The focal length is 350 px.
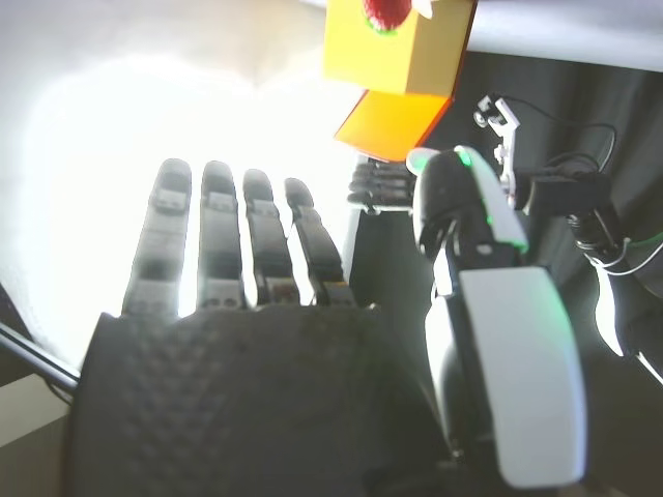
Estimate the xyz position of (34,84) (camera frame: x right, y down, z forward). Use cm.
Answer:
(-32.9, -20.2, 35.3)

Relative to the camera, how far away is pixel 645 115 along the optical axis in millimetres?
791

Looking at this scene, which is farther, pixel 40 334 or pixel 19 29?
pixel 40 334

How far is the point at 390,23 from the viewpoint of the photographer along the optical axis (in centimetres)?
17.0

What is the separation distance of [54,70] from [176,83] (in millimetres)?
142

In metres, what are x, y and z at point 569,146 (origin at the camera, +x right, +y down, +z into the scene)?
(0.626, -0.350, 0.936)

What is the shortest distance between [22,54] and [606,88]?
1.155m

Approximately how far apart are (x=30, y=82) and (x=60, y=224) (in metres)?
0.166

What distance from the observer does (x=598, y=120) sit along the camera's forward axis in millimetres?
875

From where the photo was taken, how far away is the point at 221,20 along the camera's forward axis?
0.466 m

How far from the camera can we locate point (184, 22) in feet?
1.417

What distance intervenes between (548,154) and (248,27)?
34.15 inches

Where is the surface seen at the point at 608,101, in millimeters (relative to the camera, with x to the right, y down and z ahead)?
(679, -437, 854)

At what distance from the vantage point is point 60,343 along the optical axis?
508 mm

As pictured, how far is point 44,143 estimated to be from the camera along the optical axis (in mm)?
384

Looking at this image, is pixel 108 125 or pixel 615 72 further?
pixel 615 72

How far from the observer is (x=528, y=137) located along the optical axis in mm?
993

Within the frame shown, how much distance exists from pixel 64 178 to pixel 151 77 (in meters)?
0.169

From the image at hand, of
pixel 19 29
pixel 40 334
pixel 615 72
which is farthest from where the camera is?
pixel 615 72

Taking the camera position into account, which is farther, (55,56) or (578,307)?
(578,307)

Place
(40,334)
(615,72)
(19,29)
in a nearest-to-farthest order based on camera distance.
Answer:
(19,29) < (40,334) < (615,72)

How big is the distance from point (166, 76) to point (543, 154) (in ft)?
3.191

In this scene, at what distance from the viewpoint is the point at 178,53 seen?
1.468 ft
